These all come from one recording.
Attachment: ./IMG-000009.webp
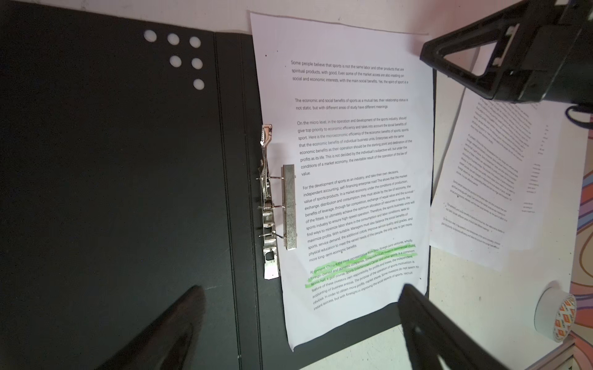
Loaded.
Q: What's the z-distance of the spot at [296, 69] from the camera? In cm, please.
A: Approx. 19.3 cm
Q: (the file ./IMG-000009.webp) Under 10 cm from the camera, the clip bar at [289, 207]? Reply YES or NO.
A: NO
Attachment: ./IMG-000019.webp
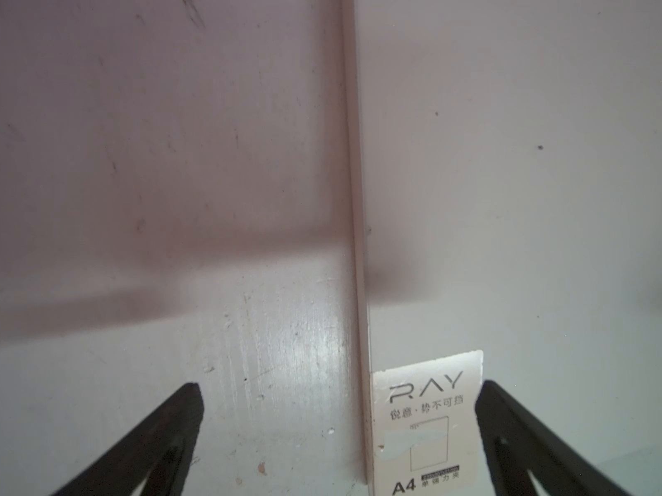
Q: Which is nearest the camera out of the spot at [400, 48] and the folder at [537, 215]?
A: The spot at [400, 48]
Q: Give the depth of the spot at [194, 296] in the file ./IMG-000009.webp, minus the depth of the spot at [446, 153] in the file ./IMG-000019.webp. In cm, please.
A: -3.7 cm
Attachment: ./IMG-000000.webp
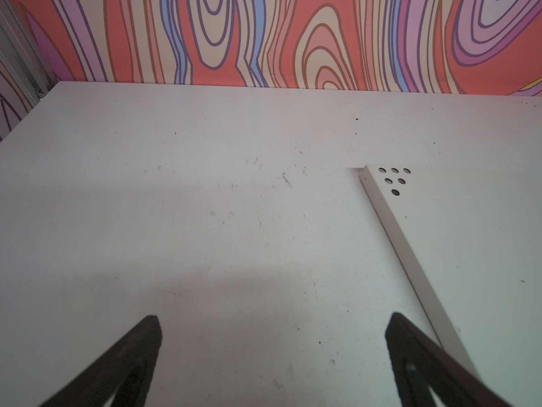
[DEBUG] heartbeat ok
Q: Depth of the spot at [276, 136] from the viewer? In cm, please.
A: Approx. 30.1 cm
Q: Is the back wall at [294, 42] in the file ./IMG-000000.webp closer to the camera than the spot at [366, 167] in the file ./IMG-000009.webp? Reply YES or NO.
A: NO
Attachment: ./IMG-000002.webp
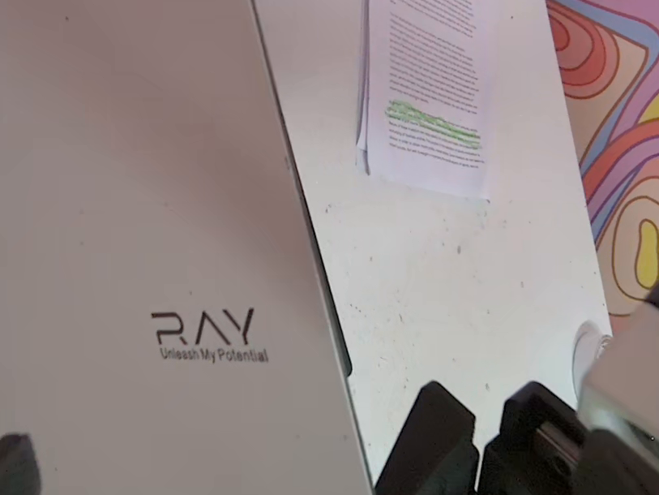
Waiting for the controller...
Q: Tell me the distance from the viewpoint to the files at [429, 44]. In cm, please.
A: Approx. 54.9 cm
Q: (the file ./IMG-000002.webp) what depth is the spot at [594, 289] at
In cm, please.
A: Approx. 78.1 cm
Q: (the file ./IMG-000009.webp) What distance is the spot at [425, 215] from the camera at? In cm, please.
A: Approx. 27.0 cm
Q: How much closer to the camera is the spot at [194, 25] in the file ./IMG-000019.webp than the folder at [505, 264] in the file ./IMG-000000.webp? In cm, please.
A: 9.9 cm
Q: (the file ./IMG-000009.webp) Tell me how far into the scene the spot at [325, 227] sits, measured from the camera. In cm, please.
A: Approx. 21.8 cm
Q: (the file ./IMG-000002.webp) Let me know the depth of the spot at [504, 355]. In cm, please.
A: Approx. 61.9 cm
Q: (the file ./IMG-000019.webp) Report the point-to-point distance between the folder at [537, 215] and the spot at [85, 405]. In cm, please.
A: Approx. 22.0 cm
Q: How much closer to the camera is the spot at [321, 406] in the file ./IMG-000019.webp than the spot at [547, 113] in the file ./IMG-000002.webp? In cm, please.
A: 57.1 cm
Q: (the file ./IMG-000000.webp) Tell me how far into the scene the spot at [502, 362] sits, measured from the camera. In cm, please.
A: Approx. 15.0 cm
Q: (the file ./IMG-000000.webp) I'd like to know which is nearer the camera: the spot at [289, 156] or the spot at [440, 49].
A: The spot at [289, 156]
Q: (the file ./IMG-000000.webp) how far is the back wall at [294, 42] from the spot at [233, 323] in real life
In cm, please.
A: Approx. 40.1 cm
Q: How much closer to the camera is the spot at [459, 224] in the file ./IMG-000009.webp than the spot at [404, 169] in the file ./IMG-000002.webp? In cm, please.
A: 21.6 cm
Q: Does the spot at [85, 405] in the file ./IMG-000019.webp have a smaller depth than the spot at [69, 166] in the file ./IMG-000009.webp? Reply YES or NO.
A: YES
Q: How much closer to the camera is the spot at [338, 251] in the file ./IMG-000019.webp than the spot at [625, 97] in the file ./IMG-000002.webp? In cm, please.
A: 63.5 cm
